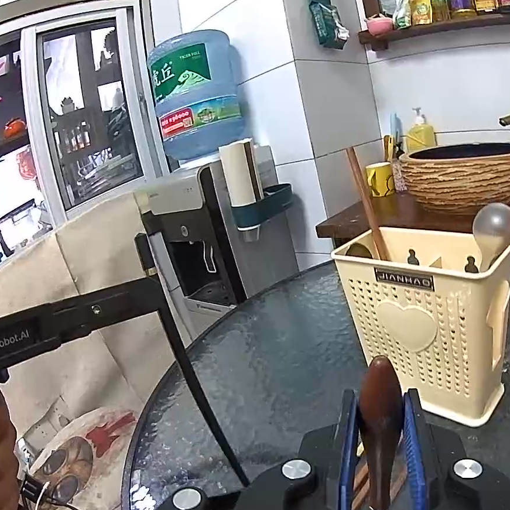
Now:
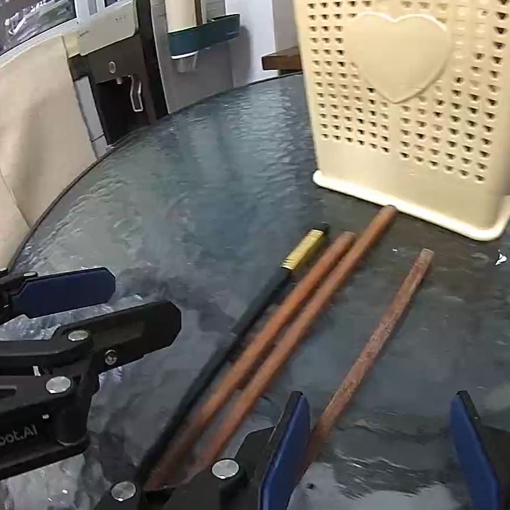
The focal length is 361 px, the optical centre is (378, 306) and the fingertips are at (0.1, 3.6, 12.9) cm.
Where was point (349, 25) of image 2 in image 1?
[378, 306]
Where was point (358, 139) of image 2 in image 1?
[394, 367]
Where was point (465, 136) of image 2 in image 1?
[454, 372]
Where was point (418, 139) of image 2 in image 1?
[428, 372]
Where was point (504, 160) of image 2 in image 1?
[479, 383]
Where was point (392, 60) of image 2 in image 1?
[406, 330]
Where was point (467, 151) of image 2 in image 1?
[457, 379]
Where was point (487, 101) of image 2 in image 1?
[462, 354]
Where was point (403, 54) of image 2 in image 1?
[412, 328]
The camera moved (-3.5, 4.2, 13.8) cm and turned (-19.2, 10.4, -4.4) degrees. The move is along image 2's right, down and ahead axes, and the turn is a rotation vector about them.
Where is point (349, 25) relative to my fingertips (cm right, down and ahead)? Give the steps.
In image 1: (378, 306)
Lens distortion: too large to triangulate
Depth ≈ 14.1 cm
Right of the camera ≈ -1.4 cm
Down from the camera ≈ -14.2 cm
From the fingertips = (right, down, depth) - fingertips = (-1.4, -14.2, 14.1) - (0.1, 3.6, 12.9) = (-1.5, -17.8, 1.2) cm
If I closed now, would that point be between the fingertips? no
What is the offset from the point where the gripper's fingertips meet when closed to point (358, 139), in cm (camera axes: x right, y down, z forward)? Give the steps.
In image 1: (394, 367)
Lens distortion: too large to triangulate
Depth ≈ 19.7 cm
Right of the camera ≈ -1.2 cm
Down from the camera ≈ -9.9 cm
From the fingertips = (right, down, depth) - fingertips = (-1.2, -9.9, 19.7) - (0.1, 3.6, 12.9) = (-1.3, -13.5, 6.8) cm
If I closed now, would that point be between the fingertips? no
